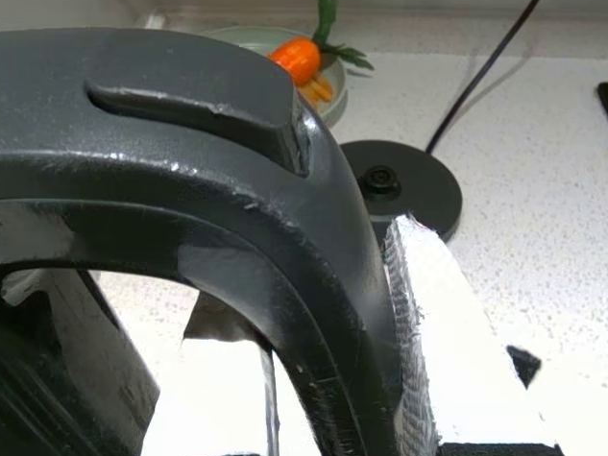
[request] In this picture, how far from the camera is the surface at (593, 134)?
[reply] It's 62.8 centimeters away.
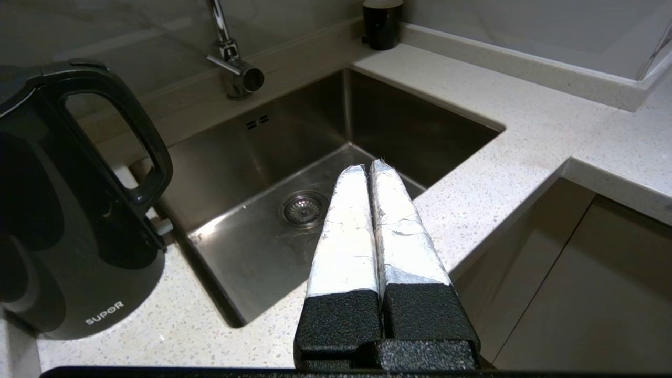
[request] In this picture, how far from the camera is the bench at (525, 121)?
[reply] It's 55.1 centimeters away.
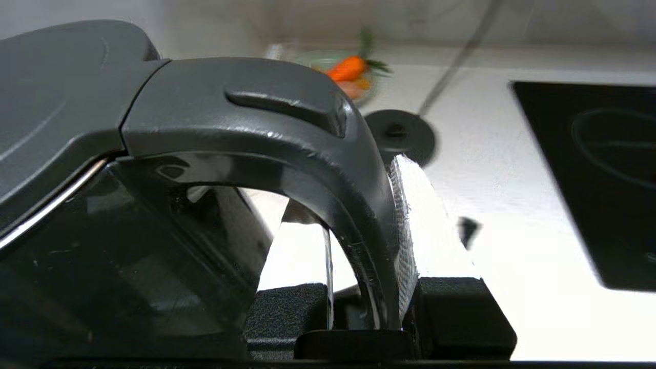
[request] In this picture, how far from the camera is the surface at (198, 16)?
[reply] It's 56.0 centimeters away.
